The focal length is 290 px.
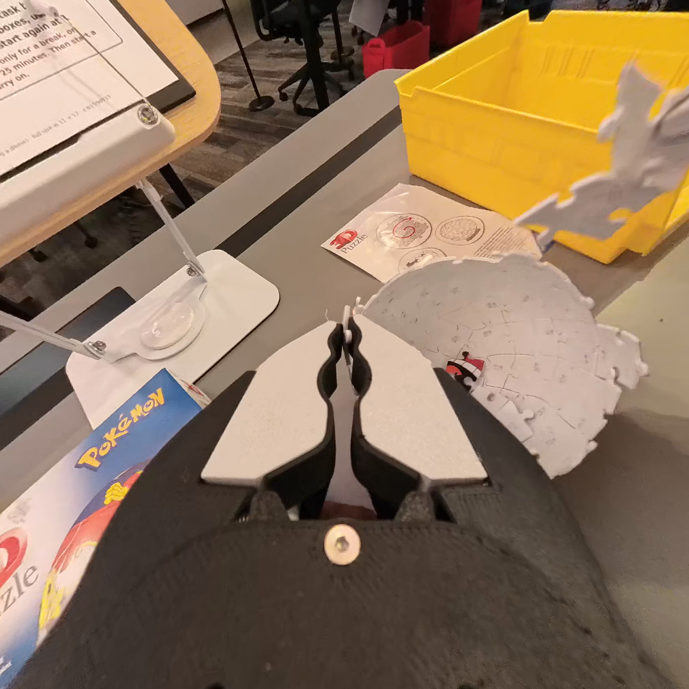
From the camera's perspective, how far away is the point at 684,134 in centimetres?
8.1

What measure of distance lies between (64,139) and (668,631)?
443 millimetres

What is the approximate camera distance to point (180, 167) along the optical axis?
7.464 feet

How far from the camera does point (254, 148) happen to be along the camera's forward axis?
7.205 ft

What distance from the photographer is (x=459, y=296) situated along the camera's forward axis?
18.1 centimetres

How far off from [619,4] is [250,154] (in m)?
3.083

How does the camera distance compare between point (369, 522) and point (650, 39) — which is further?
point (650, 39)

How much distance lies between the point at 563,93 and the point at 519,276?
15.19 inches

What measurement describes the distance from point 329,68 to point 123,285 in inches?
118.47

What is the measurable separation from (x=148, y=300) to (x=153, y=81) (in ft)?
0.771

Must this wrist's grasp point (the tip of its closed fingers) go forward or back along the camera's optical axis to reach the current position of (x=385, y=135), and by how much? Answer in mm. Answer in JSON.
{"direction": "forward", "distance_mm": 331}

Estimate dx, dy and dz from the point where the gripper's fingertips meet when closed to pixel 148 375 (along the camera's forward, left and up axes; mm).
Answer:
(159, 205, -42)

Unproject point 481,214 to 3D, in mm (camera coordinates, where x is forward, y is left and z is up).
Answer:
(332, -158, 150)

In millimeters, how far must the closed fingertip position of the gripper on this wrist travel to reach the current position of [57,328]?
448

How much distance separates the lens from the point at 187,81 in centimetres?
21.4

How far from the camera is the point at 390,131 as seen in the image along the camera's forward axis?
18.76 inches

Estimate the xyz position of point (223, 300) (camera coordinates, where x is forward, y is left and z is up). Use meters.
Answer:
(0.339, 0.142, 0.052)

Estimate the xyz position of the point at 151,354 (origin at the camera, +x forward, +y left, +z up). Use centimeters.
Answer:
(31.1, 20.7, -1.0)

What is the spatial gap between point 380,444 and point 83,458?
253 mm

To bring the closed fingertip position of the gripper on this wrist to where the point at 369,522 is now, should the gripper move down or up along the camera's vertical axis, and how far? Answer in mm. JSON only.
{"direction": "down", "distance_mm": 42}

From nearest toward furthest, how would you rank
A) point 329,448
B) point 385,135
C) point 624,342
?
point 329,448, point 624,342, point 385,135

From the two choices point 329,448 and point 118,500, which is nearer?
point 329,448

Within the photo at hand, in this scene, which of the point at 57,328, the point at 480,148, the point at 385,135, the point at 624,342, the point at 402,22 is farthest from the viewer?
the point at 402,22

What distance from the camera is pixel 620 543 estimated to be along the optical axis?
0.553ft

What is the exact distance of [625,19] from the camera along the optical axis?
0.971 ft

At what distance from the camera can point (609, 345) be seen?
0.461ft

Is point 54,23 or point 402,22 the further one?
point 402,22
